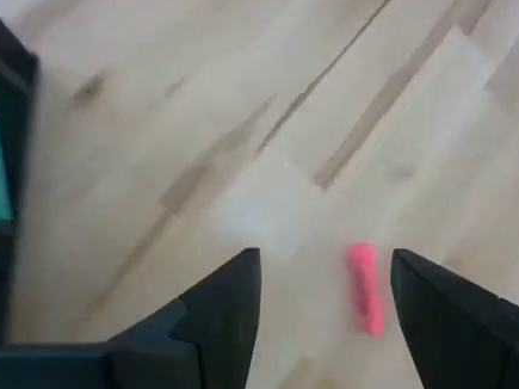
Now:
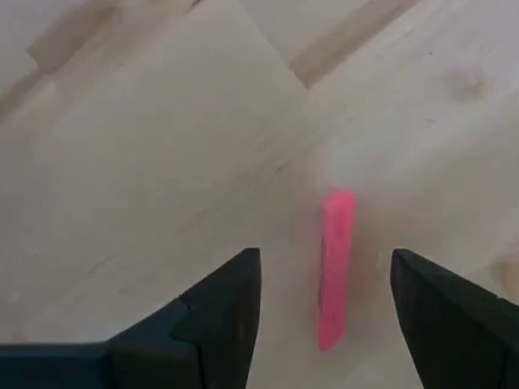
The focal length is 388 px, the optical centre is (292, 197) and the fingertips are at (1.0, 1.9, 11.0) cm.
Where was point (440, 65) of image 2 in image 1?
[390, 162]
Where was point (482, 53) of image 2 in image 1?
[409, 152]
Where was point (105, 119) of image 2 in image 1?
[213, 233]
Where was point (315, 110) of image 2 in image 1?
[332, 201]
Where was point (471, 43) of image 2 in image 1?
[403, 148]
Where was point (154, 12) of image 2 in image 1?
[235, 162]
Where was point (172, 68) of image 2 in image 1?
[249, 193]
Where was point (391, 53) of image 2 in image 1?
[365, 160]
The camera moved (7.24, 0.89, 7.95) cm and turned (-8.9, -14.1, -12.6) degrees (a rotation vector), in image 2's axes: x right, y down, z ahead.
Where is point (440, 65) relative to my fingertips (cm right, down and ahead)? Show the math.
In image 1: (390, 162)
Lens distortion: small
With the camera's turn undone = (390, 162) rotated by (8.9, 14.1, 12.6) degrees = (517, 130)
Shift in x = 517 - 440 = 77 px
Pixels from centre = 517 - 292 = 225 px
Depth = (focal length * move right - pixels from centre * move ahead) / shift = (388 * 7.24 - 225 * 7.95) / 77 = (2809.12 - 1788.75) / 77 = 1020.37 / 77 = 13.3 cm
Right of the camera = (x - centre x) * depth / focal length = (440 - 292) * 13.3 / 388 = 5.1 cm
Down from the camera = (y - centre y) * depth / focal length = (65 - 197) * 13.3 / 388 = -4.5 cm
From the fingertips = (right, down, depth) - fingertips = (5.1, -4.5, 13.3) - (1.0, 1.9, 11.0) = (4.1, -6.4, 2.3) cm
If I closed now, would that point be between the fingertips? no
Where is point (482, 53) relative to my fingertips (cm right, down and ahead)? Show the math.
In image 1: (409, 152)
Lens distortion: small
With the camera's turn undone = (409, 152) rotated by (8.9, 14.1, 12.6) degrees = (544, 123)
Shift in y = 123 - 53 = 70 px
Pixels from centre = 123 - 197 = -74 px
Depth = (focal length * move down - pixels from centre * move ahead) / shift = (388 * 0.89 - (-74) * 7.95) / 70 = (345.32 - (-588.3)) / 70 = 933.62 / 70 = 13.3 cm
Right of the camera = (x - centre x) * depth / focal length = (482 - 292) * 13.3 / 388 = 6.5 cm
Down from the camera = (y - centre y) * depth / focal length = (53 - 197) * 13.3 / 388 = -4.9 cm
From the fingertips = (right, down, depth) - fingertips = (6.5, -4.9, 13.3) - (1.0, 1.9, 11.0) = (5.5, -6.8, 2.3) cm
If I closed now, would that point be between the fingertips? no
